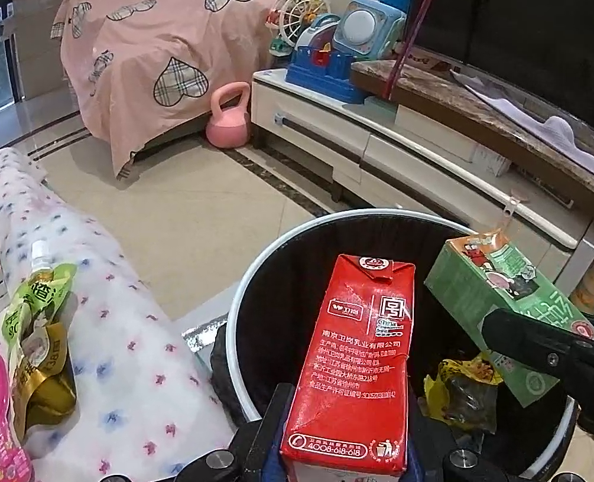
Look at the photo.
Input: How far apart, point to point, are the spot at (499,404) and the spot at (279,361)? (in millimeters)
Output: approximately 162 millimeters
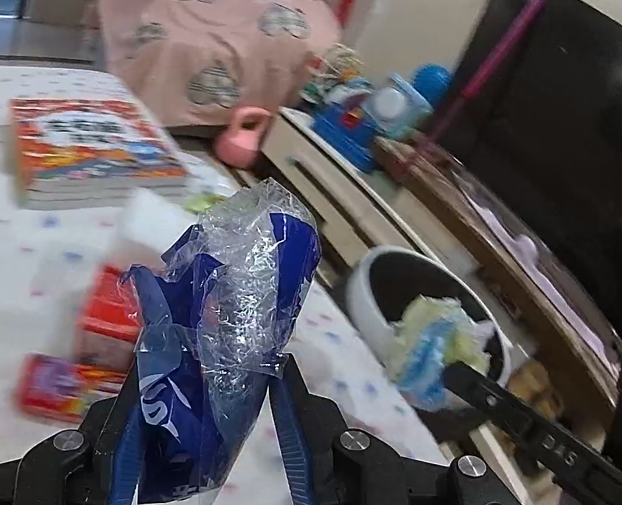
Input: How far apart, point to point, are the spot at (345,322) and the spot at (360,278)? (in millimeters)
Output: approximately 53 millimeters
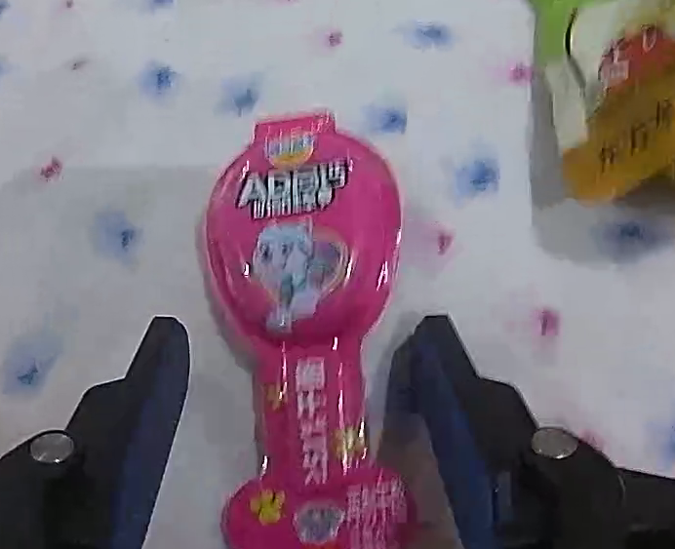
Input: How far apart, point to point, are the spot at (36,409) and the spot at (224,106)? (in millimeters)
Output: approximately 95 millimeters
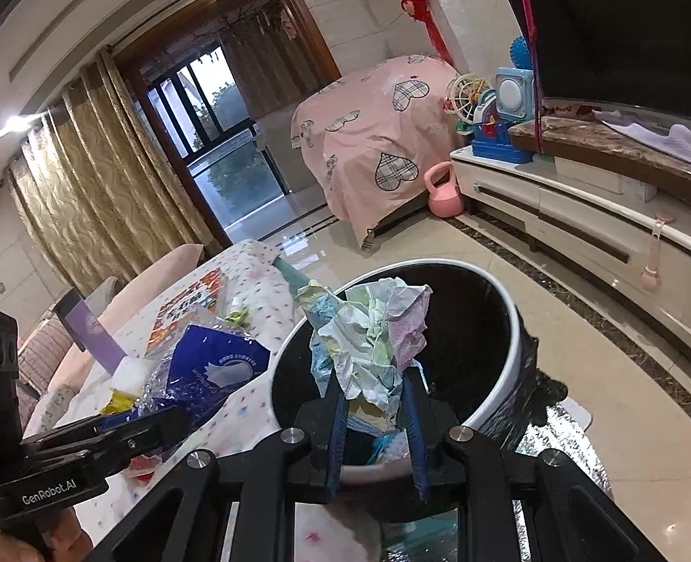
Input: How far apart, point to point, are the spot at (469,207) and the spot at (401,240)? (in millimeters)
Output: approximately 359 millimeters
